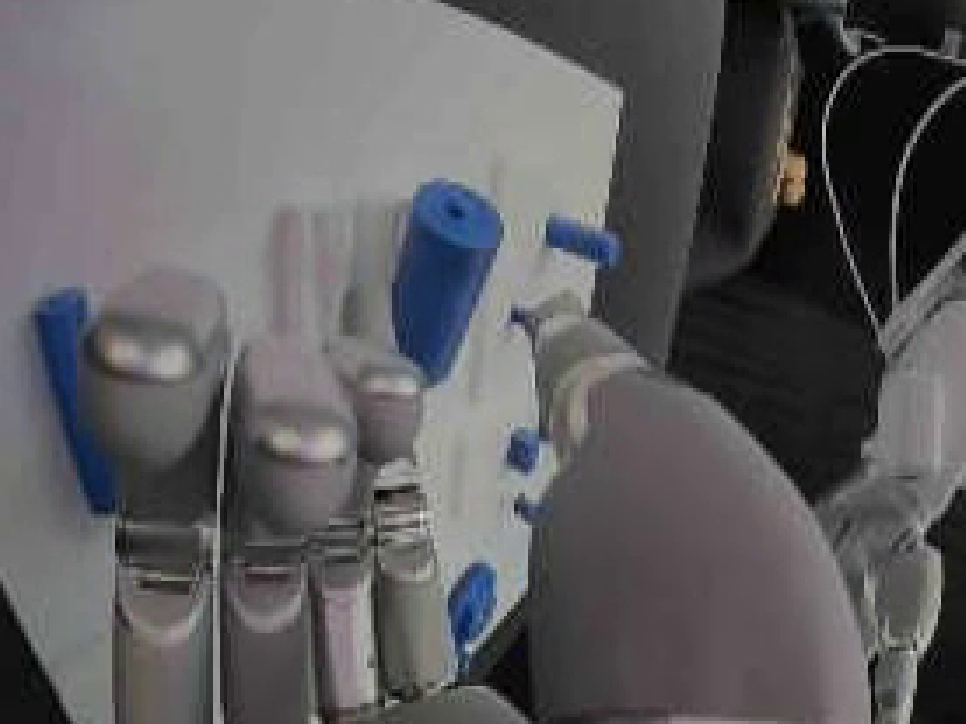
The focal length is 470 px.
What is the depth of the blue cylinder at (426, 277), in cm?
17.3
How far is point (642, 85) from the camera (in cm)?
33.7
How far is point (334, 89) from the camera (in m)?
0.142
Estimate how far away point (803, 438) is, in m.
1.449
